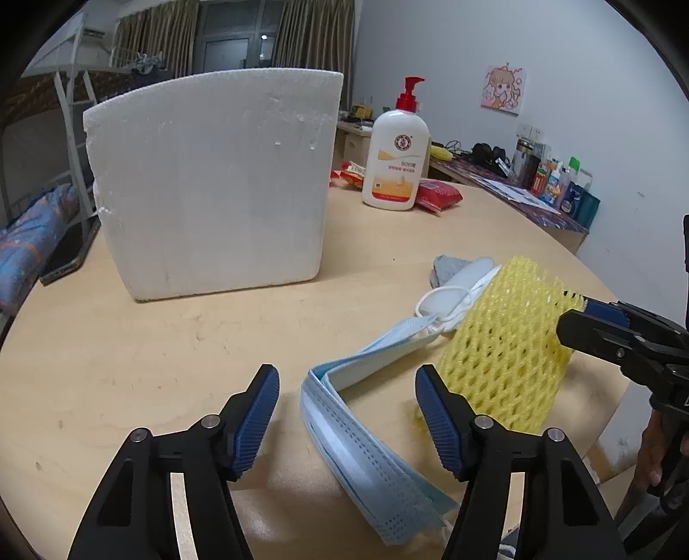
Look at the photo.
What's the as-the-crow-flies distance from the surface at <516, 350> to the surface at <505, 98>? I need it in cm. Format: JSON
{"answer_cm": 156.8}
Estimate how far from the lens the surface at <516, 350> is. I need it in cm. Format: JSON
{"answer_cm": 12.0}
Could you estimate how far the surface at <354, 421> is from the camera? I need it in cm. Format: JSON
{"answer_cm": 9.0}
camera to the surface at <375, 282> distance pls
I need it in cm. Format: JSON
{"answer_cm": 22.8}
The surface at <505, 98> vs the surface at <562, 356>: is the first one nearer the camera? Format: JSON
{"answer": false}
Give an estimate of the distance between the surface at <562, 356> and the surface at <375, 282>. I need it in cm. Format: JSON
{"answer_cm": 15.9}
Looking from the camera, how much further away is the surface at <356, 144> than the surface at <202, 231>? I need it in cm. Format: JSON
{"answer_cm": 140.4}
